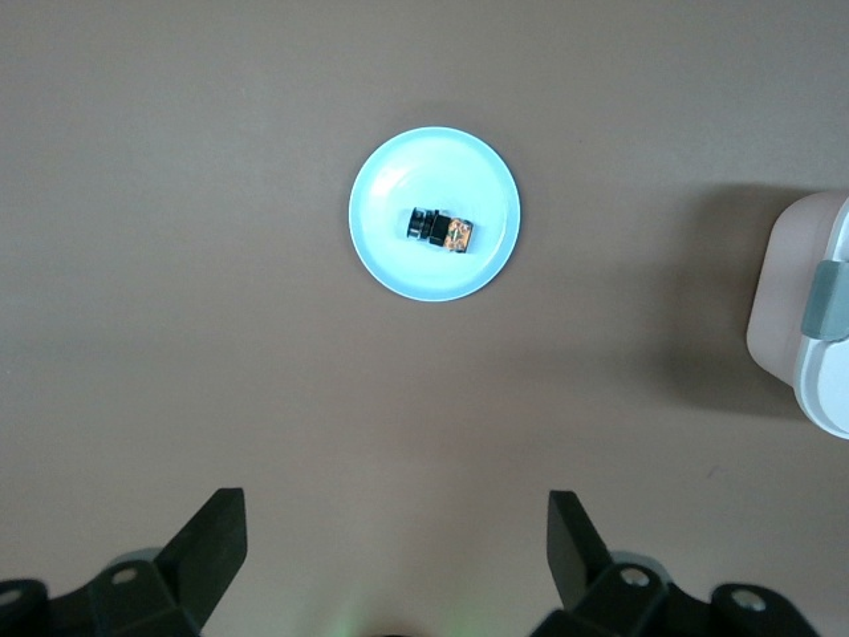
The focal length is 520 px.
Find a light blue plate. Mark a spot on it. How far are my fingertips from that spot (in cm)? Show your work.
Where the fingertips would meet: pixel (396, 518), depth ≈ 16.4 cm
Light blue plate: pixel (434, 169), depth ≈ 55.7 cm
Ahead = object depth − fingertip depth = 55.7 − 16.4 = 39.3 cm
Right of the fingertips ≈ 1.7 cm
Down from the fingertips ≈ -23.0 cm
Straight-line distance = √(ahead² + right² + down²) = √(39.3² + 1.7² + (-23.0)²) = 45.6 cm
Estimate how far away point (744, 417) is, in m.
0.602
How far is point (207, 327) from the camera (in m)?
0.614
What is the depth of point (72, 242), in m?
0.601
